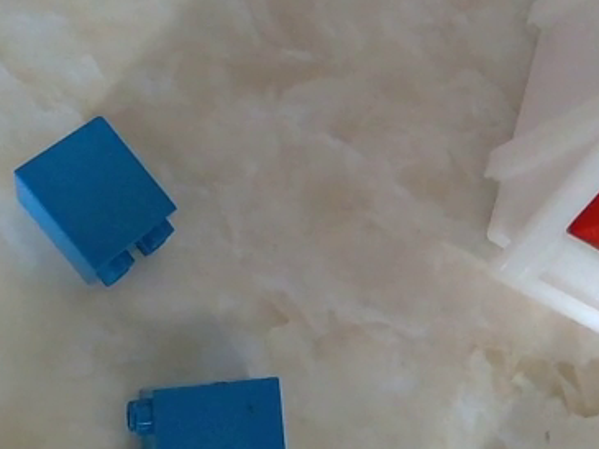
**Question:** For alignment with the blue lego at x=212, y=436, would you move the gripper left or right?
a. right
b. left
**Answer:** b. left

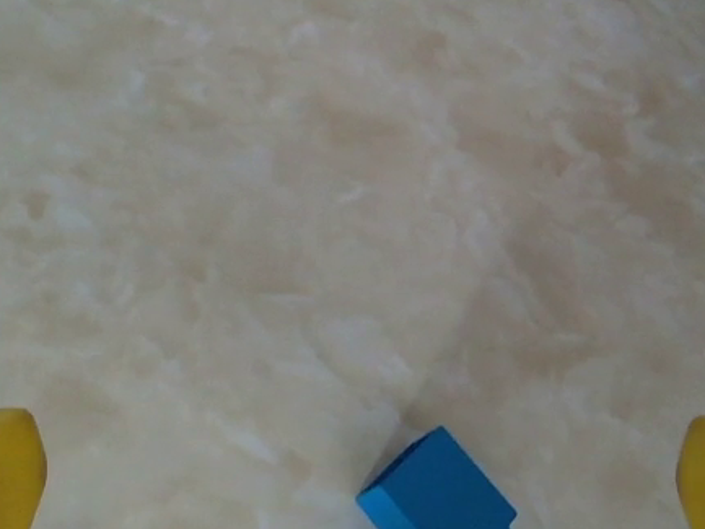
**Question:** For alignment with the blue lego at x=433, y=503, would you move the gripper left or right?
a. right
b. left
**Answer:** a. right

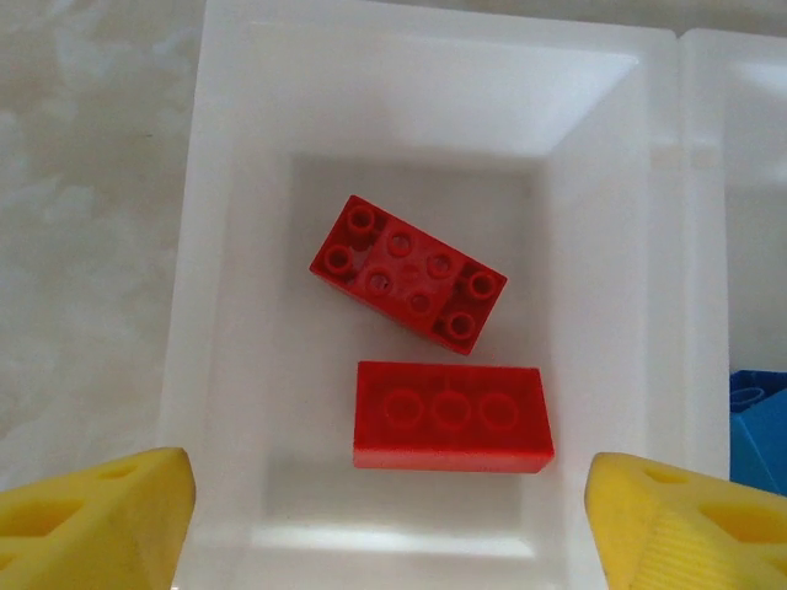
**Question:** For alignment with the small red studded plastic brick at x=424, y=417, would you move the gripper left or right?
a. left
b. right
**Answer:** b. right

